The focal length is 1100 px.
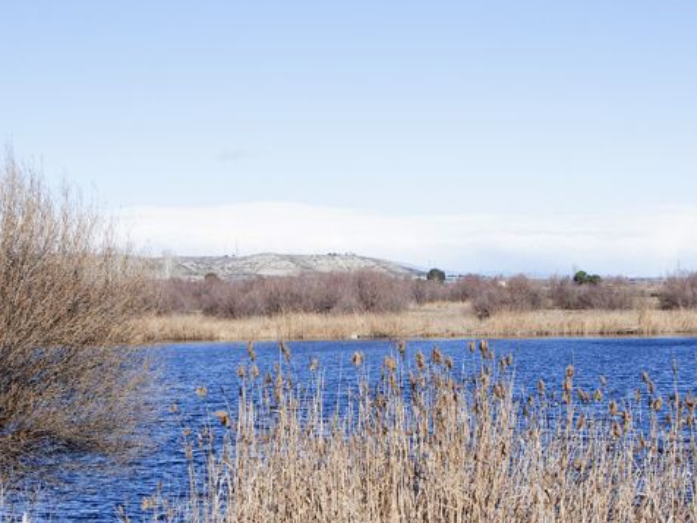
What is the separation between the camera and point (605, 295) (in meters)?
53.8

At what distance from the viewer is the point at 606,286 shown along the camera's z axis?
57.0m

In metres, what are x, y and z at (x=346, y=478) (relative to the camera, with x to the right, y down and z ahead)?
(-0.02, 1.82, 9.22)

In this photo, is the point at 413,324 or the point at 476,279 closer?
the point at 413,324

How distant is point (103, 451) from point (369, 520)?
7.18 meters

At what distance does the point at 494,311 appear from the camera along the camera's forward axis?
5117cm

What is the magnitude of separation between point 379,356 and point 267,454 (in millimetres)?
21907

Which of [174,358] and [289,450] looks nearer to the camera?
[289,450]

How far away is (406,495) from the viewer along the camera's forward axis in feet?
29.3

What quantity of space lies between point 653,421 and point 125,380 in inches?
345

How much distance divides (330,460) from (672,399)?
316cm

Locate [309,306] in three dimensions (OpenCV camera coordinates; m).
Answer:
(-1.83, 2.17, 52.61)

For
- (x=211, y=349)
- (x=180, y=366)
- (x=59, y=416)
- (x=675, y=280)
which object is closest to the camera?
(x=59, y=416)

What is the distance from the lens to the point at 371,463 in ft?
30.6

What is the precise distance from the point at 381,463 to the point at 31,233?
7223 mm

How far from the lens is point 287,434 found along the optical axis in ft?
32.2

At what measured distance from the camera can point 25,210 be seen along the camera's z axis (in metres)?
14.8

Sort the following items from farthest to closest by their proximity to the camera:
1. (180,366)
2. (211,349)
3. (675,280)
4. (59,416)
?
1. (675,280)
2. (211,349)
3. (180,366)
4. (59,416)

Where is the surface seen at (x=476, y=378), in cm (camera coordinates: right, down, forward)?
(116, 106, 987)

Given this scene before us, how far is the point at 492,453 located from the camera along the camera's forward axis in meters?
8.93

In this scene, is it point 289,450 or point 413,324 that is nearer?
point 289,450

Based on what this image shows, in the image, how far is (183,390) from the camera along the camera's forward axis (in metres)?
25.5

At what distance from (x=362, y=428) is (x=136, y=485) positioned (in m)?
7.60
